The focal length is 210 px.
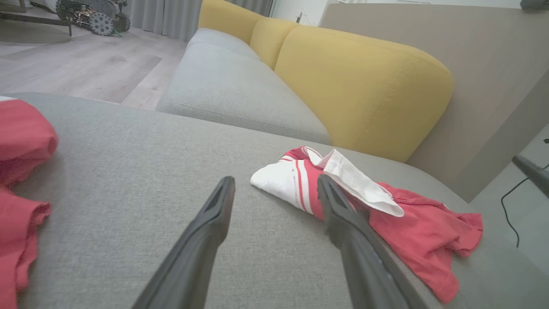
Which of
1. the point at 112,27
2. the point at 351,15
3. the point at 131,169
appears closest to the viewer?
the point at 131,169

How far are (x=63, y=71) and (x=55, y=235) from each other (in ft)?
5.162

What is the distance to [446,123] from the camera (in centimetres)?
73.2

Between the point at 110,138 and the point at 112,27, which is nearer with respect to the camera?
the point at 110,138

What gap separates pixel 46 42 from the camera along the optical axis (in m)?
1.414

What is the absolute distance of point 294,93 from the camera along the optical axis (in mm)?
1046

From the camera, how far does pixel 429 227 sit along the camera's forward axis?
1.012 ft

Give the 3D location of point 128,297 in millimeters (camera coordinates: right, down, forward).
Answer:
(-109, 100, 151)

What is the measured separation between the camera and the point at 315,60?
101.2 cm

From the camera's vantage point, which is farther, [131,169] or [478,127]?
[478,127]

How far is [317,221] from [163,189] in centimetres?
19.1

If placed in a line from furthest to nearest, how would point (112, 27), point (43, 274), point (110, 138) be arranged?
point (112, 27) > point (110, 138) > point (43, 274)

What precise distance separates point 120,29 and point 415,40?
2924 millimetres

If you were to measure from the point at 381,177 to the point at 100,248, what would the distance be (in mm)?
482

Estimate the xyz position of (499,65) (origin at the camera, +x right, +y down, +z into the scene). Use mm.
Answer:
(697, -307, 609)

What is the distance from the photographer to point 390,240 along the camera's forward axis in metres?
0.281

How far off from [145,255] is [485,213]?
1.119m

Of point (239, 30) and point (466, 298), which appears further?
point (239, 30)

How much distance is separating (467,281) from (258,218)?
32.3 cm

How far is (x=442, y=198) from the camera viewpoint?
49.9cm

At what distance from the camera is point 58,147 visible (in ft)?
0.775

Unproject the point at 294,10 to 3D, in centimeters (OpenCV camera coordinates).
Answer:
(20.7, -162.8, 219.4)

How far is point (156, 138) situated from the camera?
313mm
